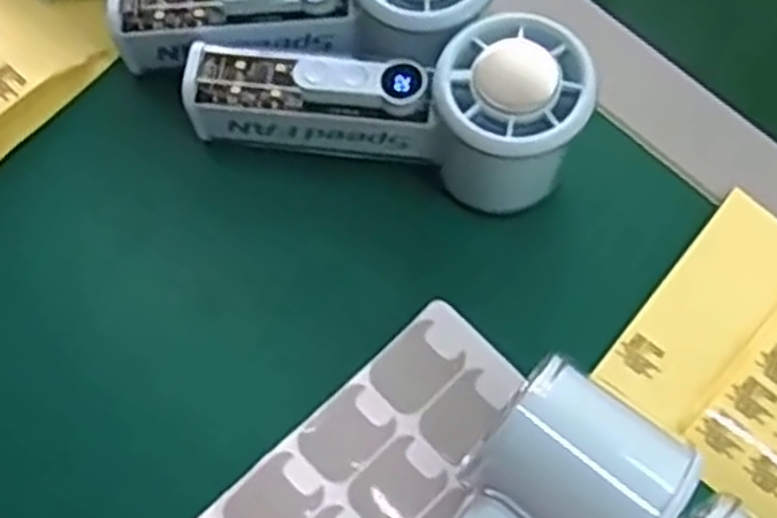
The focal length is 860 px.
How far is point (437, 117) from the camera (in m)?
0.315
